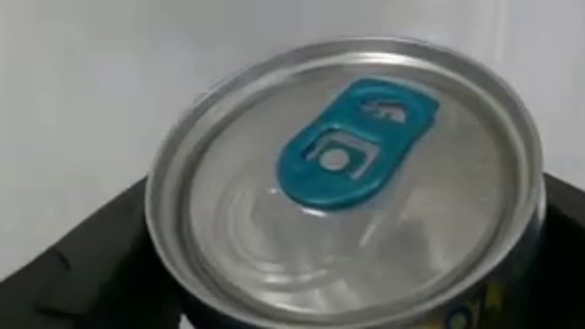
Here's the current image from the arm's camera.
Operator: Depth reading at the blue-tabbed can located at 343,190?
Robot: 3.4 inches
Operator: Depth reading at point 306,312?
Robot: 3.1 inches
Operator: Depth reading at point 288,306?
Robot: 3.1 inches
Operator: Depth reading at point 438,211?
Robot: 3.3 inches
